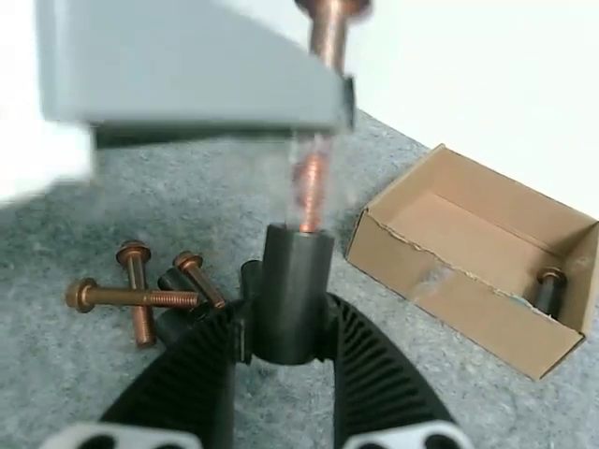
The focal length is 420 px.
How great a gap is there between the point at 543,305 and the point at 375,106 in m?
0.316

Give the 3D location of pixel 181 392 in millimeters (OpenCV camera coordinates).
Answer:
(-26, 34, 85)

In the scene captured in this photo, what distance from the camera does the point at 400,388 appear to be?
88 millimetres

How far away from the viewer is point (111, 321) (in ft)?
0.785

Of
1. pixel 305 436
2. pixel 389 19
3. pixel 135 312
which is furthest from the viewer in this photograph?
pixel 389 19

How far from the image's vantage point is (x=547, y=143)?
41.4cm

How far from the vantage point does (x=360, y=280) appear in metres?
0.304

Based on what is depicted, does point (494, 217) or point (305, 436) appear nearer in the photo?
point (305, 436)

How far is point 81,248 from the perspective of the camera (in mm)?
275

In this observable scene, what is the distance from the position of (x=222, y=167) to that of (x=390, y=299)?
18.8 cm

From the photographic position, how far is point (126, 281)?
263 millimetres

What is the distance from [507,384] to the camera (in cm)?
26.1

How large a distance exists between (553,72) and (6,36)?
44.2 centimetres

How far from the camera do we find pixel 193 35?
61 mm

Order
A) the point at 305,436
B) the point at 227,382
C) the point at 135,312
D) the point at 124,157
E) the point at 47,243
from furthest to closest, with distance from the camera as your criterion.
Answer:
the point at 124,157 → the point at 47,243 → the point at 135,312 → the point at 305,436 → the point at 227,382

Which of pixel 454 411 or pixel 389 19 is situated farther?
pixel 389 19

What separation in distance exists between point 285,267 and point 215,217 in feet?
0.733

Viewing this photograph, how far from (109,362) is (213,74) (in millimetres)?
204

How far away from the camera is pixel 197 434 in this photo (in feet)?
0.251

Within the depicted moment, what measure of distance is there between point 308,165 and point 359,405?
0.202 feet

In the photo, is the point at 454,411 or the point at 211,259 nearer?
the point at 454,411

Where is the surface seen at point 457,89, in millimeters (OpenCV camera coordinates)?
(156, -145, 451)

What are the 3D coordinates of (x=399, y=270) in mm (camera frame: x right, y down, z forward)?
(61, 31, 289)
